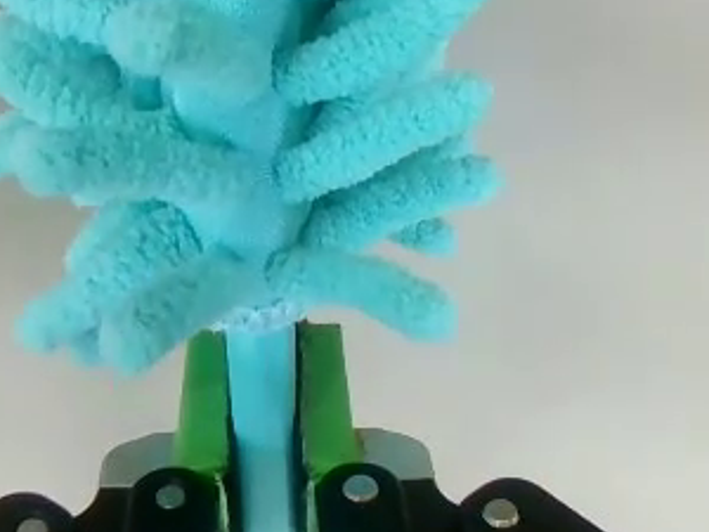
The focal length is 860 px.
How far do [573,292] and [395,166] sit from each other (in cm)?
15.0

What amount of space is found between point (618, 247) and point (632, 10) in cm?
7.4

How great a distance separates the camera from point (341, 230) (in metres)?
0.121

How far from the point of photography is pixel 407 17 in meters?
0.107

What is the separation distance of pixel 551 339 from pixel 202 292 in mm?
172

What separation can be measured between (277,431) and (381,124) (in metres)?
0.049

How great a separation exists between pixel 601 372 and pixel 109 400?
0.161 m

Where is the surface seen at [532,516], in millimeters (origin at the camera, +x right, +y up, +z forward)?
(22, -31, 102)

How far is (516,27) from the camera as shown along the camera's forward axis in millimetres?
202

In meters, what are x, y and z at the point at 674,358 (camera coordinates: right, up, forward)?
(0.116, -0.035, 0.296)

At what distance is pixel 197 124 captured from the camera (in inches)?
4.24

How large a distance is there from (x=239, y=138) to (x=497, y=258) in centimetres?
13.9

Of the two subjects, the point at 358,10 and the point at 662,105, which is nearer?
the point at 358,10

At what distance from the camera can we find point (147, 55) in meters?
0.097

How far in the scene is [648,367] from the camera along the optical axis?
0.961 feet

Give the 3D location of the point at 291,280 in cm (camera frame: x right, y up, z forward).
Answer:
(-0.9, -0.2, 11.9)

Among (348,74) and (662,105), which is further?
(662,105)

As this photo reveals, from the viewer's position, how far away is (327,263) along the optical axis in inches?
4.72

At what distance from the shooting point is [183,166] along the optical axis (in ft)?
0.351

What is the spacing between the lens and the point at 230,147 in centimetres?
11.1
